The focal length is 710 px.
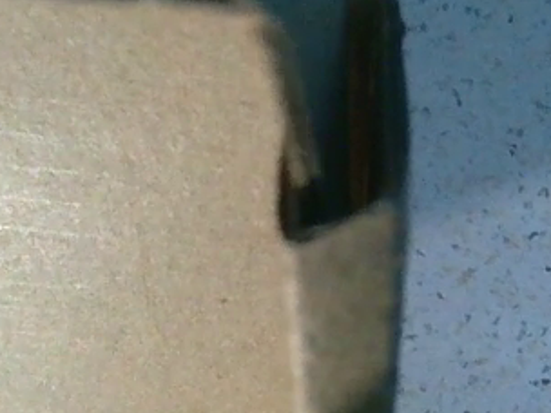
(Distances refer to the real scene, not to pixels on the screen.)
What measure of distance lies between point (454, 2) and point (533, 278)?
3.21 inches

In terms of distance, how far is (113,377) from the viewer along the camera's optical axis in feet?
0.403

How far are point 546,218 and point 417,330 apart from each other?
0.164 ft

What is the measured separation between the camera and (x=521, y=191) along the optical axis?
198 millimetres

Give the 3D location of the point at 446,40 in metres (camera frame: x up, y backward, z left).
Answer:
(0.044, -0.189, -0.046)

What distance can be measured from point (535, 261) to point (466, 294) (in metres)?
0.023

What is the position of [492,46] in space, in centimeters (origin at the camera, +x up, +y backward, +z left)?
(4.4, -19.1, -5.9)

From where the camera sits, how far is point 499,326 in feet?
0.663

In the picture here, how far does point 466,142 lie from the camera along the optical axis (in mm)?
194

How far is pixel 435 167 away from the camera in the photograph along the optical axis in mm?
193

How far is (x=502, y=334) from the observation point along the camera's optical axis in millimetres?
203

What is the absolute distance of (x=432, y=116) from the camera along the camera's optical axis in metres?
0.191

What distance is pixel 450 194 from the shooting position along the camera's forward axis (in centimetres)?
19.5

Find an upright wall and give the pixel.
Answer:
[354,346]
